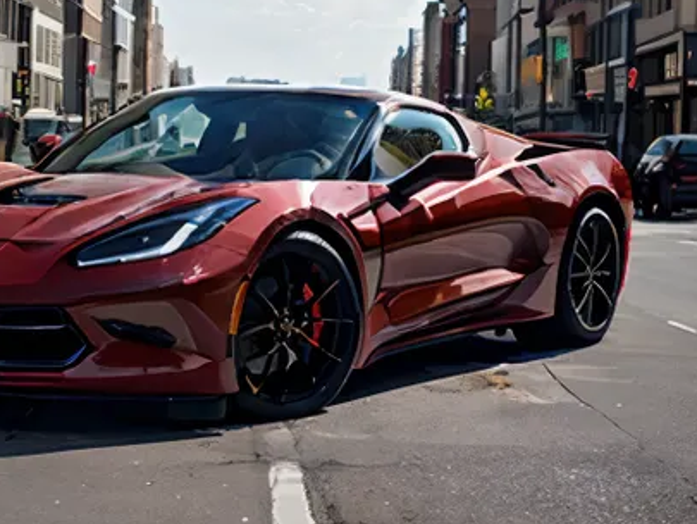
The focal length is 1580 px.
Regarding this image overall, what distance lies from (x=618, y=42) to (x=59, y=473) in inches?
2638

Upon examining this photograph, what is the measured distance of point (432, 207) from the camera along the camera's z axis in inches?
270

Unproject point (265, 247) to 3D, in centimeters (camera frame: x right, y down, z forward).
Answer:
(-30, -5, 571)

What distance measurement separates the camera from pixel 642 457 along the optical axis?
5473 millimetres

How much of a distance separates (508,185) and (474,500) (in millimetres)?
3091

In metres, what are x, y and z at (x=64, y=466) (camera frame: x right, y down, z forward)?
(-0.90, 0.65, 5.01)

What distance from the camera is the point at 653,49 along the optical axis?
6224 centimetres

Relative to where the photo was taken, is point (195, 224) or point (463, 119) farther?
point (463, 119)

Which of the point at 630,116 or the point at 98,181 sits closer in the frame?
the point at 98,181

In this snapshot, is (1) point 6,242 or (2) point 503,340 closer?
(1) point 6,242

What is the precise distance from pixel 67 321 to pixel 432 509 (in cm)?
147

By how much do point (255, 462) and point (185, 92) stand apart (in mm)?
2610

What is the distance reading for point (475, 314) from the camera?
24.1 feet

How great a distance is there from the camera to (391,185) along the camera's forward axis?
6647mm

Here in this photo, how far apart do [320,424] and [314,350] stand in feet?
1.01

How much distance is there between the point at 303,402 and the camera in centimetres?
598

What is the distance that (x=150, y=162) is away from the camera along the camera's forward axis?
654cm

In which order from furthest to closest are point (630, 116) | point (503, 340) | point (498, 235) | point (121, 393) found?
1. point (630, 116)
2. point (503, 340)
3. point (498, 235)
4. point (121, 393)

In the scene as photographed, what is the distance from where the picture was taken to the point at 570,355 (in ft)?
26.7

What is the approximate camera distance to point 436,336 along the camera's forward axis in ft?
23.2

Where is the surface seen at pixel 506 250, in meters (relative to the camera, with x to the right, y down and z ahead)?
(0.75, -0.05, 7.57)

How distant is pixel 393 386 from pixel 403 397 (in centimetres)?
29

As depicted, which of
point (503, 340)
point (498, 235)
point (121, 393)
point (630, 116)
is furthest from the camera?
point (630, 116)
